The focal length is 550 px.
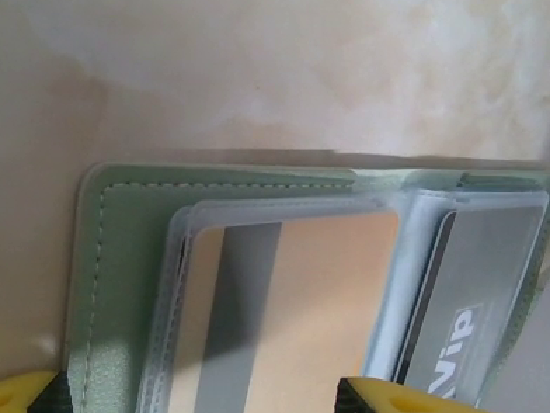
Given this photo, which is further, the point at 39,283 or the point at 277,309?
the point at 277,309

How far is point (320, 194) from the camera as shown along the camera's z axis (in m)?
0.113

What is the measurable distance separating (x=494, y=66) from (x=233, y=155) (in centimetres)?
8.1

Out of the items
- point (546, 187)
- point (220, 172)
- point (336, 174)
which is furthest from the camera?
point (546, 187)

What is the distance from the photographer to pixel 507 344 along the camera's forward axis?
0.191 metres

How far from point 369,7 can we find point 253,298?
0.061 metres

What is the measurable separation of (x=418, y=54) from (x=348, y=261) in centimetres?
4.8

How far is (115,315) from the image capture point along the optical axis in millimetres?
89

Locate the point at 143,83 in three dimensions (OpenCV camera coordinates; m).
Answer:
(-0.020, -0.019, 0.084)

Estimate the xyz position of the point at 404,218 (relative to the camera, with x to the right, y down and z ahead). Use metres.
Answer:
(0.028, 0.003, 0.128)

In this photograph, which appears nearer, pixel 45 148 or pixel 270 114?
pixel 45 148

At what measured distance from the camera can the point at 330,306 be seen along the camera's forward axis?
0.117 meters

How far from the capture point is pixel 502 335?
18.3 cm

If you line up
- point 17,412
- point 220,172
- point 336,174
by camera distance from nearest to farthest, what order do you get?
point 17,412 → point 220,172 → point 336,174

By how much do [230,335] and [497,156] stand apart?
0.328 feet

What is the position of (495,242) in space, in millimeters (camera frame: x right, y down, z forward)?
(58, 9, 156)

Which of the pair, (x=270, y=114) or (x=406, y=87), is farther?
(x=406, y=87)

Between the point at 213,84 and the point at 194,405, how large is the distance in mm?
57

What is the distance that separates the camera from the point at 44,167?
0.077 meters

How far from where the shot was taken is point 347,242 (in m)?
0.114

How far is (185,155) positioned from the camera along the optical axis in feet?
0.306

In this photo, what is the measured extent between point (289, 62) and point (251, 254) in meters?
0.036

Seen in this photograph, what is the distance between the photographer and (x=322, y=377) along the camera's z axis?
0.405ft
